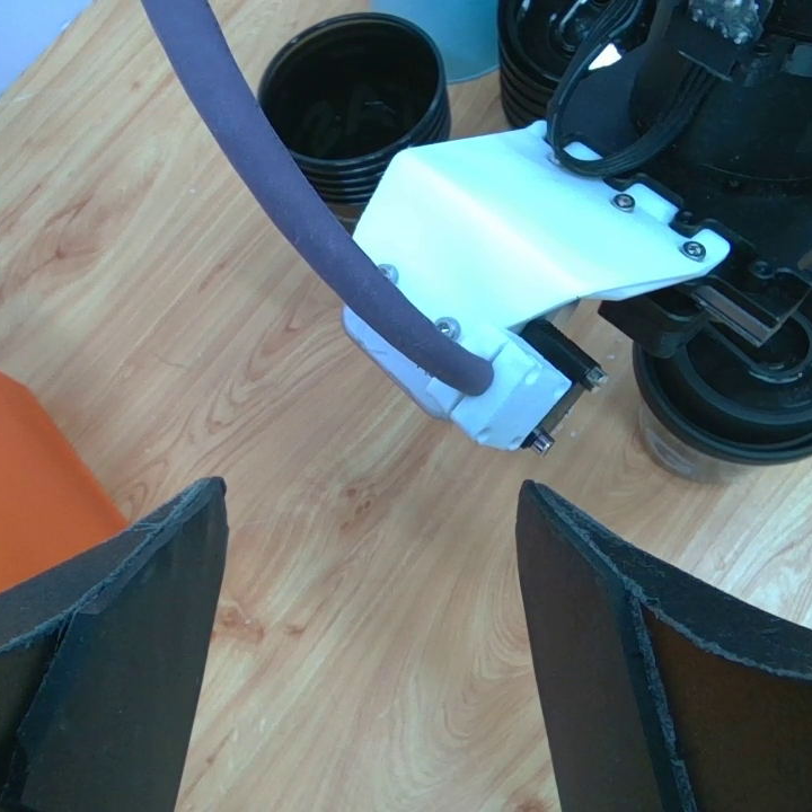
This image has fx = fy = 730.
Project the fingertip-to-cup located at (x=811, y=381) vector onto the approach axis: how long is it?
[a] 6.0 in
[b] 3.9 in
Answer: b
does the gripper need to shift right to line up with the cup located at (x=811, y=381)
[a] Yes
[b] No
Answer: a
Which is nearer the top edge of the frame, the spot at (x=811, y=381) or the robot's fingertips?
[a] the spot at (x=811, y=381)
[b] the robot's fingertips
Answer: a
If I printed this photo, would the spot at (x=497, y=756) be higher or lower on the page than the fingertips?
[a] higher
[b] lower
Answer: b
